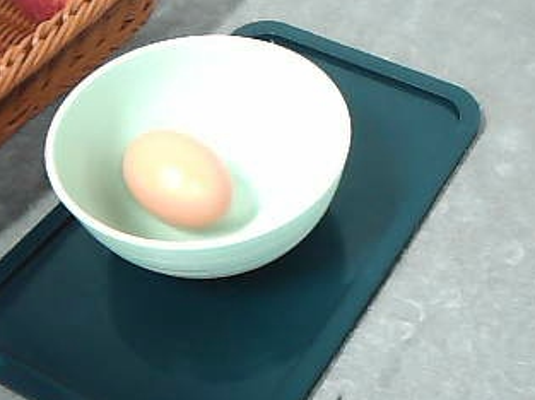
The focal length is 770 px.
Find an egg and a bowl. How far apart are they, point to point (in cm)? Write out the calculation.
Egg: pixel (175, 175), depth ≈ 36.8 cm
Bowl: pixel (255, 100), depth ≈ 39.0 cm
Gap in the image plane ≈ 5.4 cm
Depth gap = 39.0 - 36.8 = 2.2 cm
Distance = √(gap in the image plane² + depth gap²) = √(5.4² + 2.2²) = 5.8 cm
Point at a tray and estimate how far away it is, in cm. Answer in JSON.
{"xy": [141, 356], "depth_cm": 34.7}
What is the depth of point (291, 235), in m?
0.34
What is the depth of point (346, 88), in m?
0.45
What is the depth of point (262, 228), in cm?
32.1
